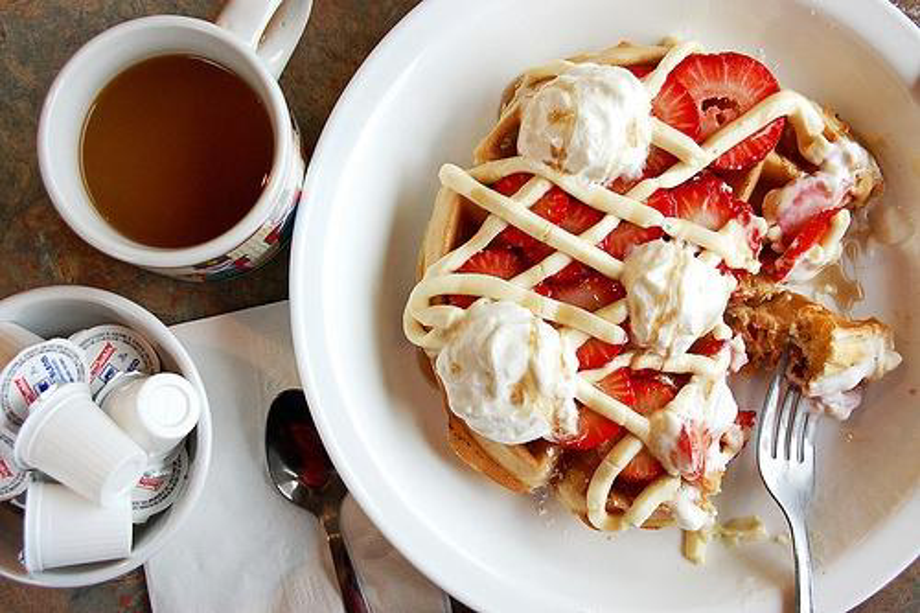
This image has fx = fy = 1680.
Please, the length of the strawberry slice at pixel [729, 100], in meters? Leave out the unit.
0.048
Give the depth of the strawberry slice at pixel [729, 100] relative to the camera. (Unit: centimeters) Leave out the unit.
67.3
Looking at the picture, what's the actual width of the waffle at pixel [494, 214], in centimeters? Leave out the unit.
18.9
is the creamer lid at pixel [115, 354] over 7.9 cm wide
no
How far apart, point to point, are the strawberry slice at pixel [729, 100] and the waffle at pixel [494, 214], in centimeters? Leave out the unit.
10.6
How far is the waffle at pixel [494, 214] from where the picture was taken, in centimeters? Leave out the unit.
65.9
